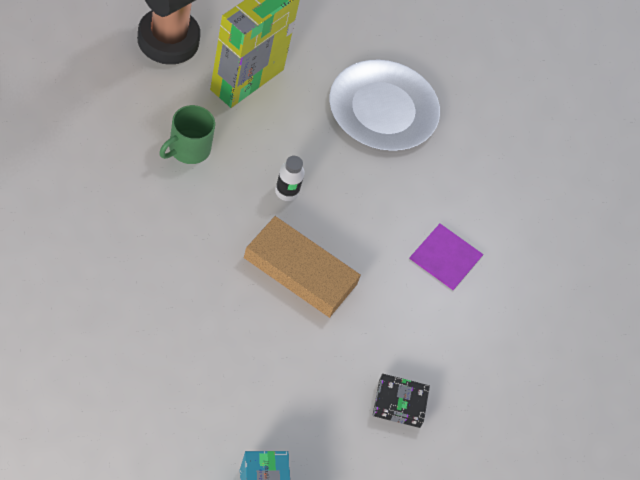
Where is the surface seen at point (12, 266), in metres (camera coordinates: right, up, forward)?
(-0.522, -0.045, 2.402)

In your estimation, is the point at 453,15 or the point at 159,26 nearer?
the point at 159,26

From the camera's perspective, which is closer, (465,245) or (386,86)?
(465,245)

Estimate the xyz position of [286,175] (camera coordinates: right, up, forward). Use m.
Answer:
(-0.059, 0.114, 2.507)

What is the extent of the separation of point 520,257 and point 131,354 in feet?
2.409

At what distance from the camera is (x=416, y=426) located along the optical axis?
2.365 metres

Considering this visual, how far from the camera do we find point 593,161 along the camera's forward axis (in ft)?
8.952

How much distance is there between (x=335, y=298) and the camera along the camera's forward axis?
7.973 feet

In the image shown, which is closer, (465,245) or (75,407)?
(75,407)

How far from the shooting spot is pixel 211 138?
2539 mm

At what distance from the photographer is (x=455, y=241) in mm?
2572

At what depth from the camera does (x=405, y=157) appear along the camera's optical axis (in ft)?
8.725

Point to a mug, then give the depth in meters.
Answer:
(190, 135), 2.600 meters

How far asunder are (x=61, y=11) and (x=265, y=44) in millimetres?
426

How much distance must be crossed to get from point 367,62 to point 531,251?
1.619 feet

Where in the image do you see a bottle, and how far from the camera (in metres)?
(290,179), 2.509 metres

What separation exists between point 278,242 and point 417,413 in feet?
1.270

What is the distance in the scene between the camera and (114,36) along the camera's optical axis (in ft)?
8.846

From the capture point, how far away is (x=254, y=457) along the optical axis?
87.01 inches
